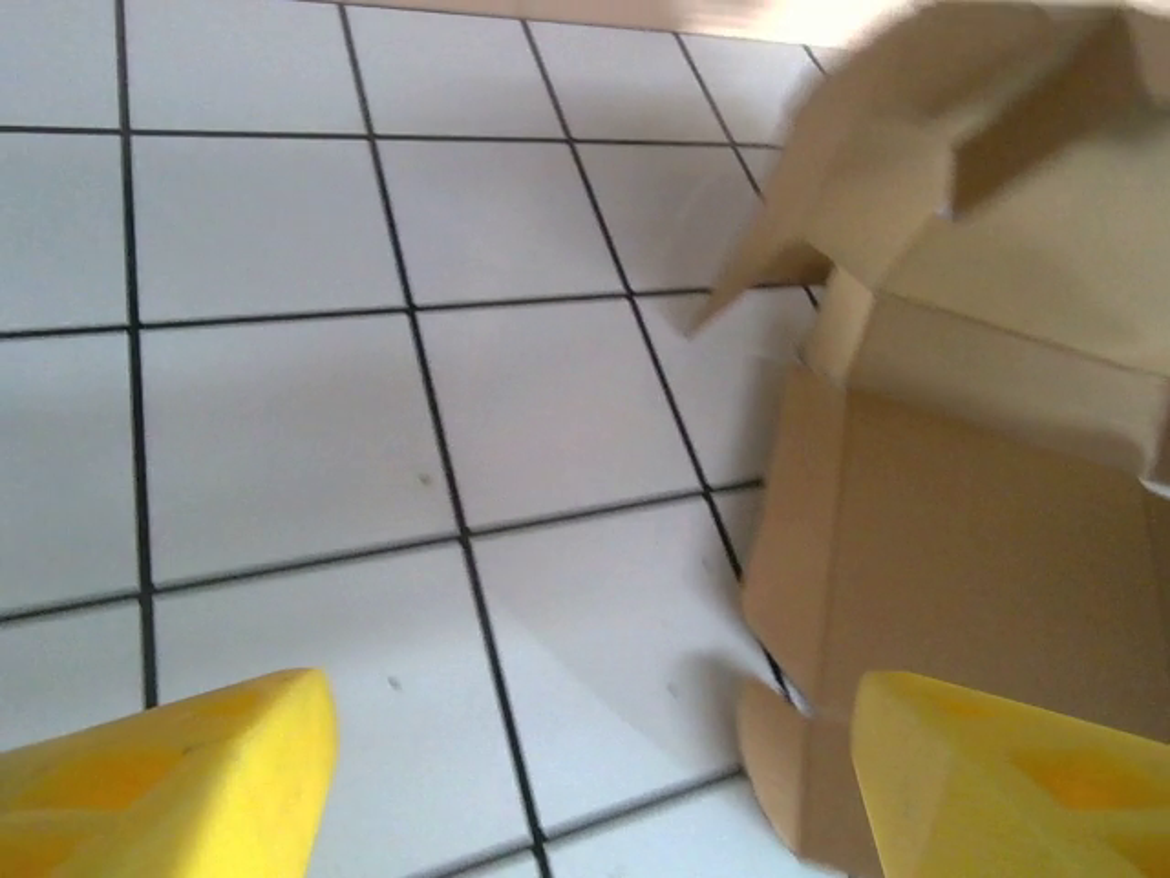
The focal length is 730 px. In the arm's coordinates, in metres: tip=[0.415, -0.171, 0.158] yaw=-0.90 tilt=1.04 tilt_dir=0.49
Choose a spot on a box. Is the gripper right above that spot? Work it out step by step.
Box: at (969, 476)
Where the gripper would land: (446, 806)
Offset right in the picture ≈ 0.215 m
Offset up in the picture ≈ 0.134 m
Picture right, in the arm's axes = (cos(yaw), sin(yaw)) = (cos(-0.90), sin(-0.90)) = (0.622, -0.783)
Picture up, in the arm's axes = (-sin(yaw), cos(yaw)) = (0.783, 0.622)
Move = offset right × picture right + offset up × picture up = 0.215 × (0.622, -0.783) + 0.134 × (0.783, 0.622) = (0.239, -0.085) m
Target = tip + move = (0.415, -0.171) + (0.239, -0.085) = (0.654, -0.256) m
Length of the move = √(0.239² + (-0.085)²) = 0.254 m
Lined up (within 0.02 m)? 0.254 ≥ 0.02, so no
